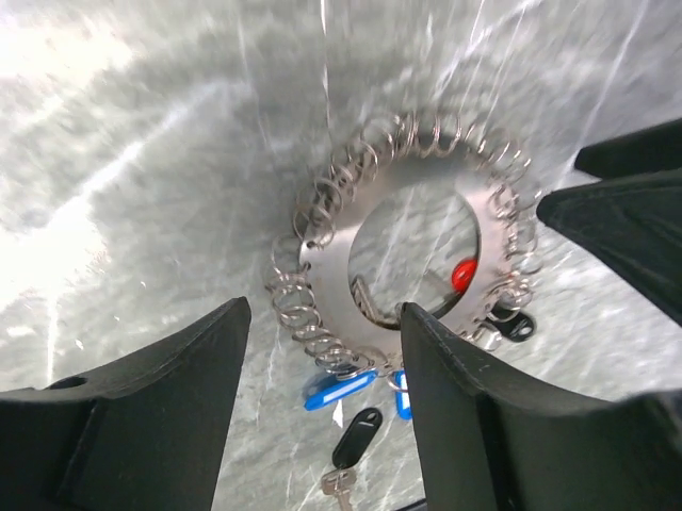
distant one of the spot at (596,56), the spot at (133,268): spot at (596,56)
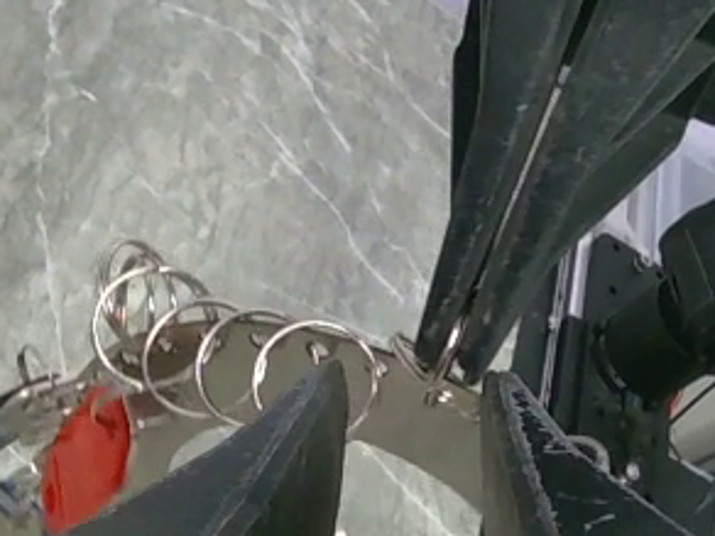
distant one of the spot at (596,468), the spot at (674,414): spot at (674,414)
